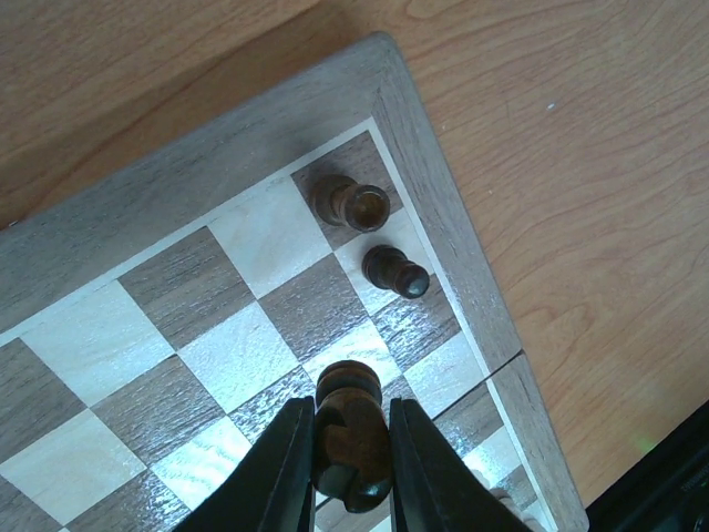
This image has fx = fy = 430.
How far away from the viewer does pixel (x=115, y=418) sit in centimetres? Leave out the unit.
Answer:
13.7
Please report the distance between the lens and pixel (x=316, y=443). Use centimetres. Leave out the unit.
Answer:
7.7
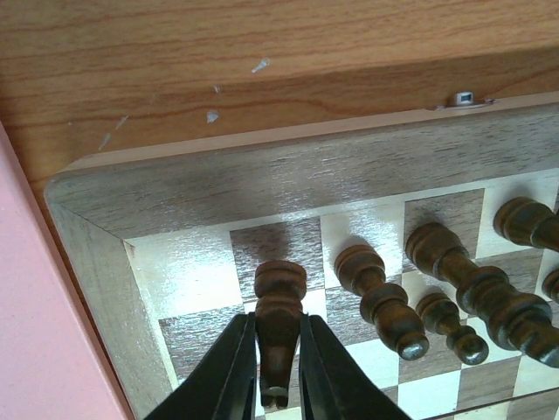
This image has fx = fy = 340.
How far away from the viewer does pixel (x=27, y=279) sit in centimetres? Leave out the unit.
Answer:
13.1
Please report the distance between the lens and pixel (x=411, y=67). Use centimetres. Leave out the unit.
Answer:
12.5
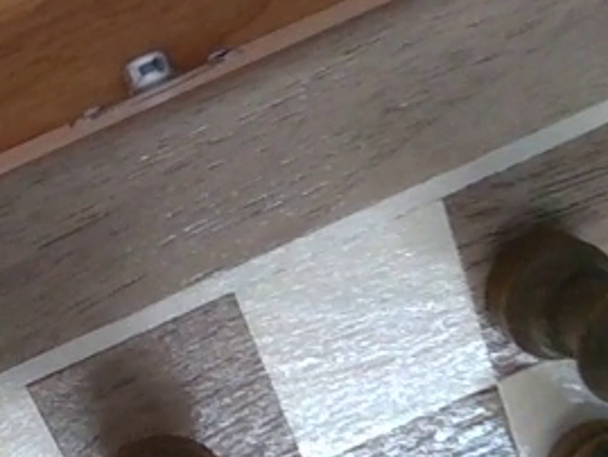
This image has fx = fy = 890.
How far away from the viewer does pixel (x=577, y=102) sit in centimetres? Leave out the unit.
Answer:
12.6
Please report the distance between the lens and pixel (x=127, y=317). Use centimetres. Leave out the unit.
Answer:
11.5
